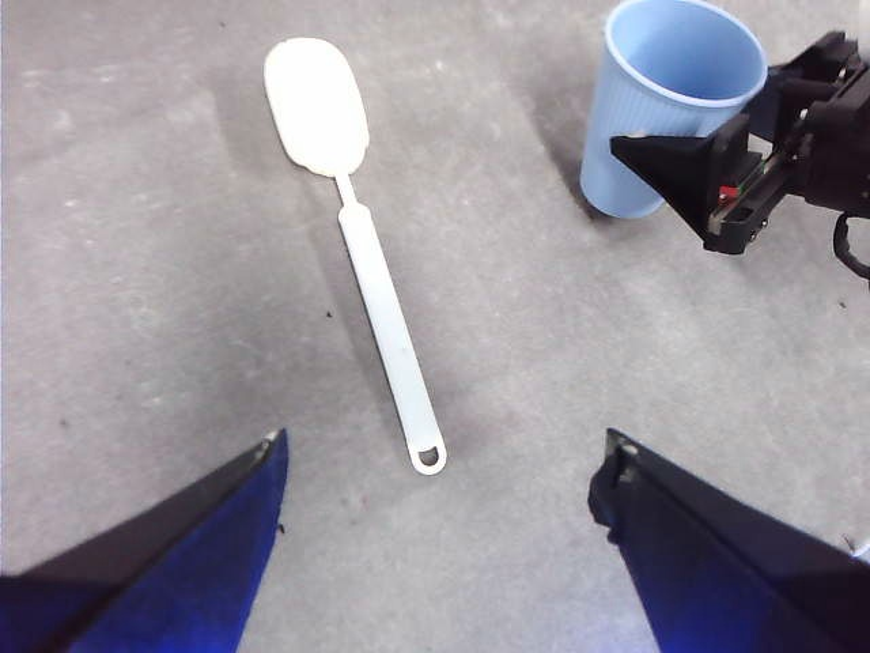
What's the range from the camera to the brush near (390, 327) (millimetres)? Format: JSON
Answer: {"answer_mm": 359}
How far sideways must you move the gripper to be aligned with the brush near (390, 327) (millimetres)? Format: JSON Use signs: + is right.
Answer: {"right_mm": -33}
